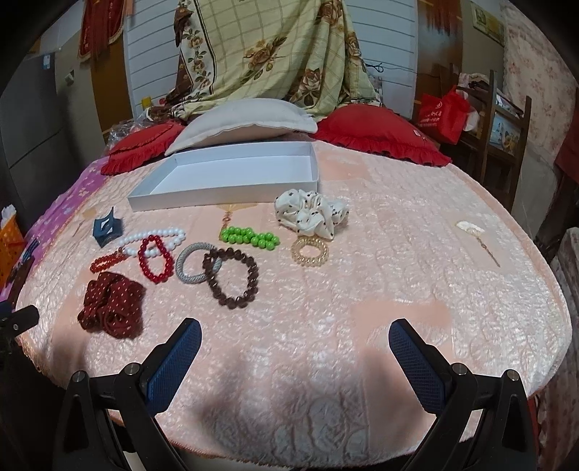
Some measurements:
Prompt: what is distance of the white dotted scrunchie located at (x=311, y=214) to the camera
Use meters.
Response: It's about 0.243 meters away.

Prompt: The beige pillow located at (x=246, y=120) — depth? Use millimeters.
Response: Somewhere near 486 millimeters.

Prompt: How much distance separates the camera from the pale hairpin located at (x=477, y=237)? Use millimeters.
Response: That's 260 millimeters.

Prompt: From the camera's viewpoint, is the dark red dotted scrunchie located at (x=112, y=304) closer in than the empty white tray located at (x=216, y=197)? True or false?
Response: true

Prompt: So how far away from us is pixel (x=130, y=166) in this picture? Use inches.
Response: The depth is 19.6 inches.

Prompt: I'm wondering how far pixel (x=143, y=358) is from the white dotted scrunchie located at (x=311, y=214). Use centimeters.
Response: They're about 22.7 centimeters apart.

